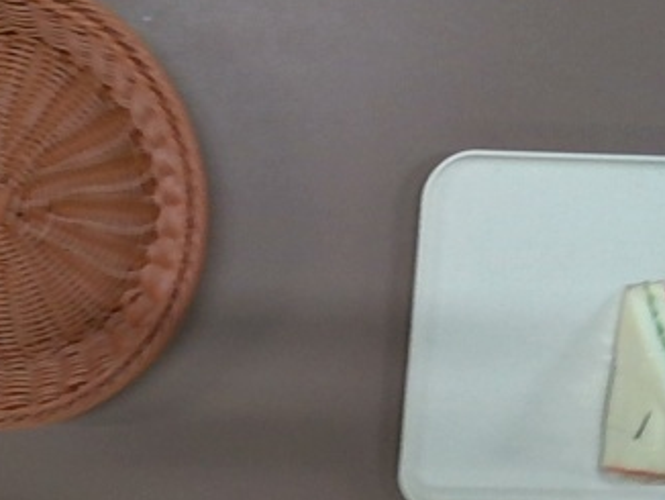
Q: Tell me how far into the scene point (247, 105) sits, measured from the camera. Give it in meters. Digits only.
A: 0.542
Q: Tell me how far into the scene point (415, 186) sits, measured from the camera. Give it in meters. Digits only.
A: 0.562
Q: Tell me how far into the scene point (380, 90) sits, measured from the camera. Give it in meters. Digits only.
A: 0.551
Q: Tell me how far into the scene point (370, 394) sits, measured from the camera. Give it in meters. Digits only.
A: 0.580
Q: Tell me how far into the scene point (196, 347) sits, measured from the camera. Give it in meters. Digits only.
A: 0.561
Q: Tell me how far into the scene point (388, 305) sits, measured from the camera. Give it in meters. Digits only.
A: 0.572
